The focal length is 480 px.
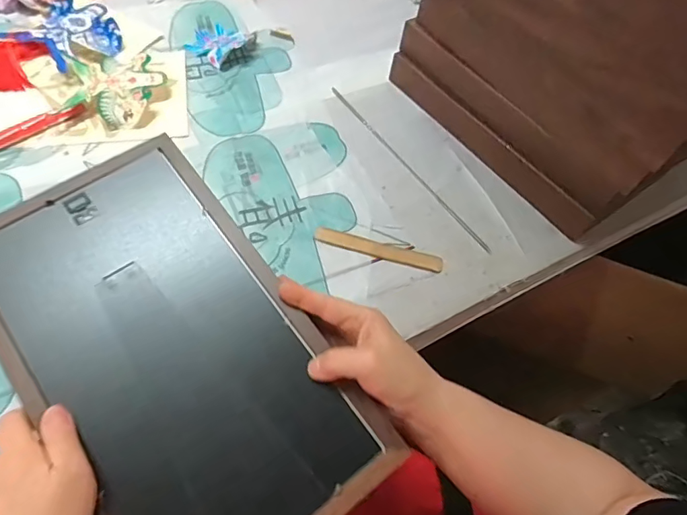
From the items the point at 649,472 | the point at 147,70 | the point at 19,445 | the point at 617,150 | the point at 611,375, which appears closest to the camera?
the point at 19,445

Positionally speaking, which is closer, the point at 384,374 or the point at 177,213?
the point at 384,374

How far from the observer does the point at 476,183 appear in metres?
0.612

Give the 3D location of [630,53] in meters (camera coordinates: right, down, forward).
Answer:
(0.247, -0.176, 0.417)

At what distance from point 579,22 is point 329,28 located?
0.438 meters

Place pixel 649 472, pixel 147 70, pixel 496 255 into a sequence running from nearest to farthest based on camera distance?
pixel 496 255 → pixel 147 70 → pixel 649 472

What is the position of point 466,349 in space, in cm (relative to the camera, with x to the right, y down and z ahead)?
(29.8, 22.2, 116.5)

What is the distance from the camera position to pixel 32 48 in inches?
25.74

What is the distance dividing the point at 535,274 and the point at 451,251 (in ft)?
0.323

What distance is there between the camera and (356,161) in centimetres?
61.7

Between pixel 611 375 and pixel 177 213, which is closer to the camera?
pixel 177 213

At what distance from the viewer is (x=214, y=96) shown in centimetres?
65.7

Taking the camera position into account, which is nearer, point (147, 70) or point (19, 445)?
point (19, 445)

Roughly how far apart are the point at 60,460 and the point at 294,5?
2.464ft

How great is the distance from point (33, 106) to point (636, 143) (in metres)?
0.701

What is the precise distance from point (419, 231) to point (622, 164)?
8.46 inches

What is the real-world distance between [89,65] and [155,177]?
1.078ft

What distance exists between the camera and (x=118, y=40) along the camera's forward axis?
683mm

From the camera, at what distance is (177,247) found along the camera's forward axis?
40.1 cm

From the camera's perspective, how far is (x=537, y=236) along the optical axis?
0.585 metres

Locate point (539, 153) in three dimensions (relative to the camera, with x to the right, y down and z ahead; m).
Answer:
(0.231, -0.122, 0.567)

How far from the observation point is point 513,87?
21.97 inches

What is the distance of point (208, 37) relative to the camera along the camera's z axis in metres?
0.728
